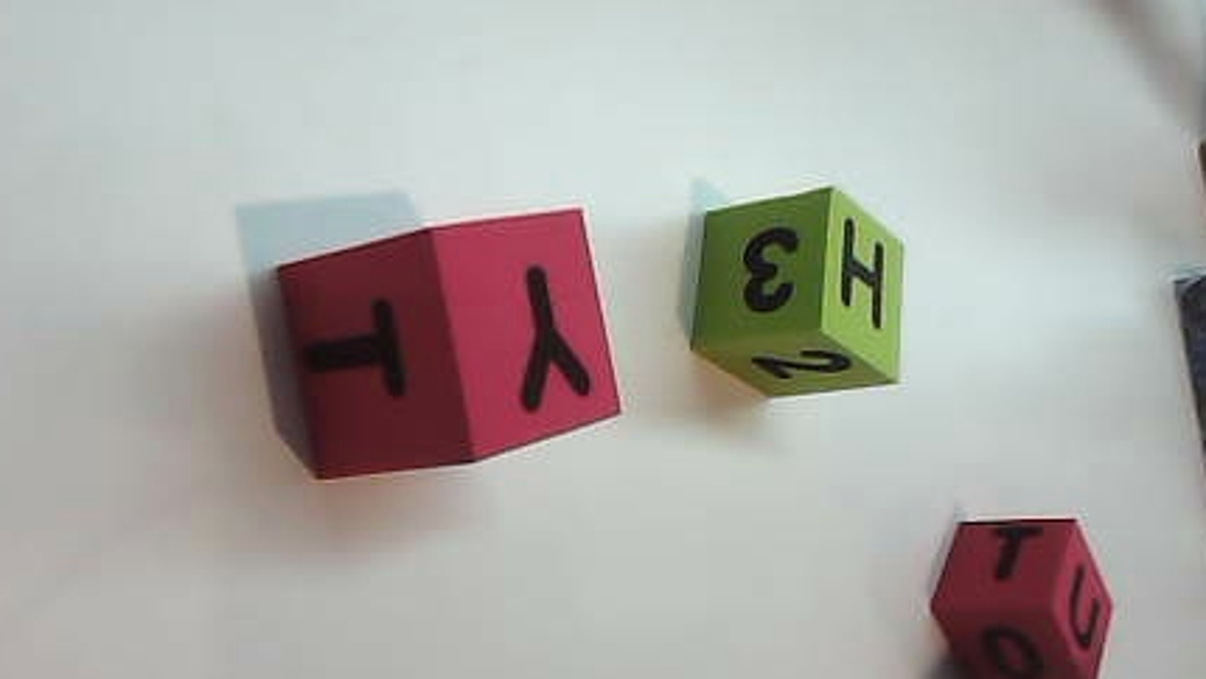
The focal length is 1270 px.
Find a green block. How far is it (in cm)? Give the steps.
Pixel: (797, 290)
Edges: (699, 291), (901, 291)
Span in the image = 901 - 699 = 202 px
Physical span: about 6.8 cm
Distance = focal length * physical span / span in the image = 1270 * 6.8 / 202 = 42.8 cm
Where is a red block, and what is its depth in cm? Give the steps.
Pixel: (450, 343)
Edges: (298, 372), (601, 316)
Span in the image = sqrt((601 - 298)^2 + (372 - 316)^2) = 308 px
Physical span: about 6.9 cm
Distance = focal length * physical span / span in the image = 1270 * 6.9 / 308 = 28.5 cm
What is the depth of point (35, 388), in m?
0.241
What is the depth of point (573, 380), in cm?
28.7
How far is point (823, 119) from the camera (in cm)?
51.4
